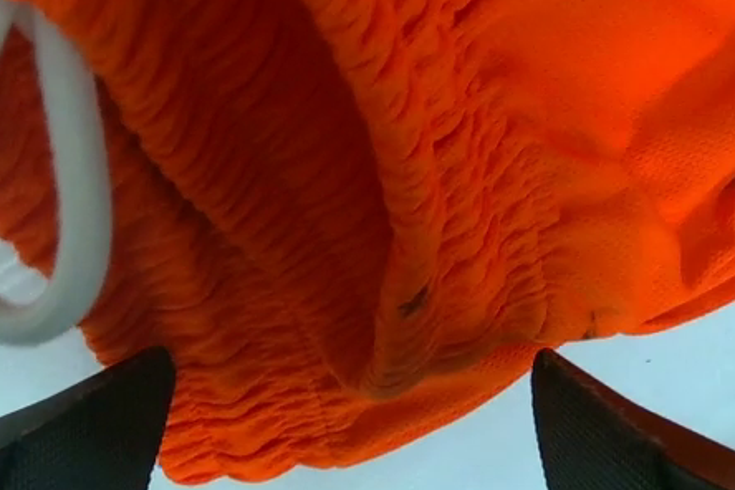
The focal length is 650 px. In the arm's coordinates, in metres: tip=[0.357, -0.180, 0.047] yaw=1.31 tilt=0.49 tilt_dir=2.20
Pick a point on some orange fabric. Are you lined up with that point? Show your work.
Orange fabric: at (338, 247)
Spot straight below the gripper: (347, 357)
Gap right in the picture ~ -0.001 m
Gap up in the picture ~ 0.026 m
Picture right, in the arm's axes = (cos(yaw), sin(yaw)) = (cos(1.31), sin(1.31)) = (0.258, 0.966)
Picture up, in the arm's axes = (-sin(yaw), cos(yaw)) = (-0.966, 0.258)
Move = gap right * picture right + gap up * picture up = -0.001 * (0.258, 0.966) + 0.026 * (-0.966, 0.258) = (-0.025, 0.006) m
Target = tip + move = (0.357, -0.180) + (-0.025, 0.006) = (0.332, -0.174) m
Distance to move = sqrt((-0.025)**2 + 0.006**2) = 0.026 m
Lined up (within 0.02 m)? 0.026 >= 0.02, so no
